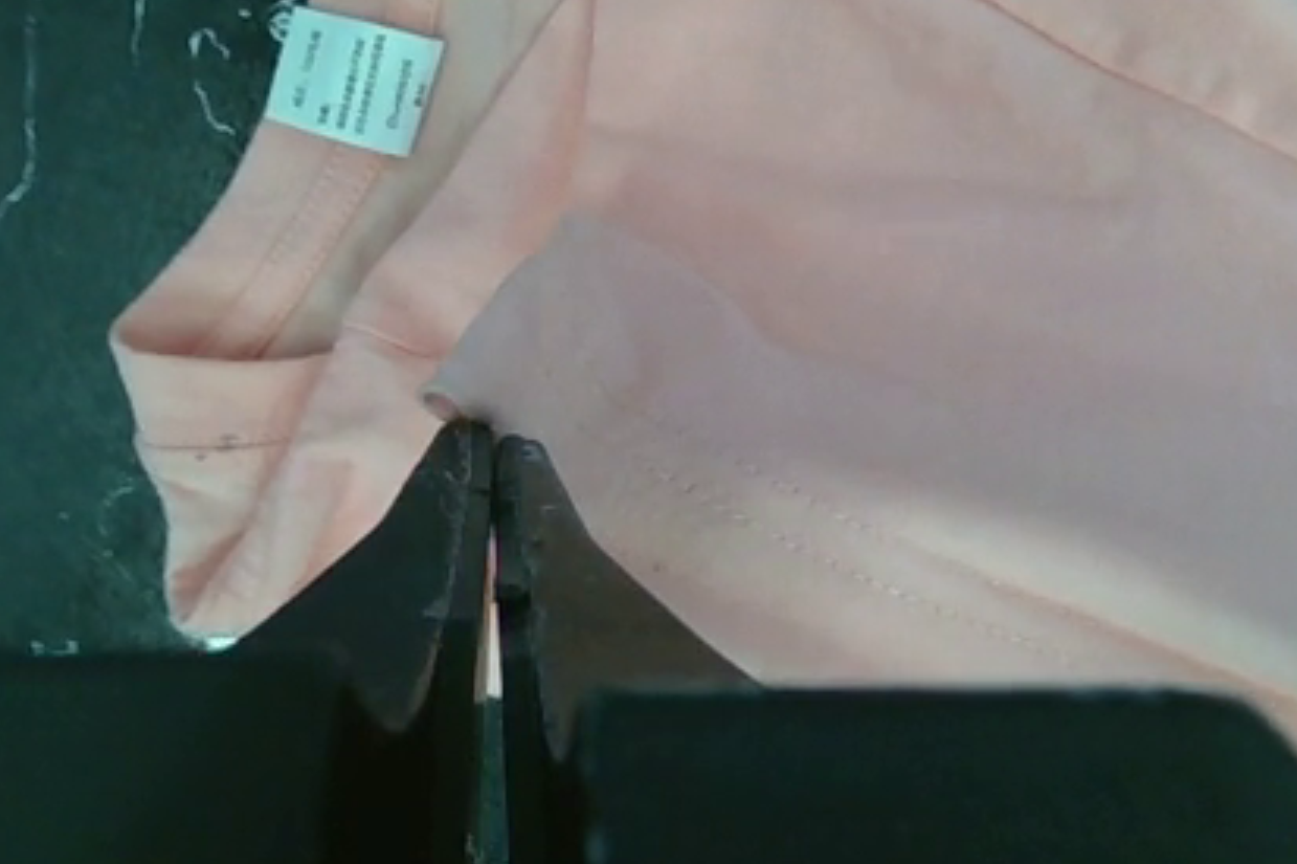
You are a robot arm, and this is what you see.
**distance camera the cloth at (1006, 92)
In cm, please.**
About 23.3 centimeters from the camera.

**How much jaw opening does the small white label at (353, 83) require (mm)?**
Probably around 32 millimeters.

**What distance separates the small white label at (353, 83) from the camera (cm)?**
24.9 centimeters from the camera.

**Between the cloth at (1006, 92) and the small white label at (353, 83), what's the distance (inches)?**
It comes to 5.0 inches.

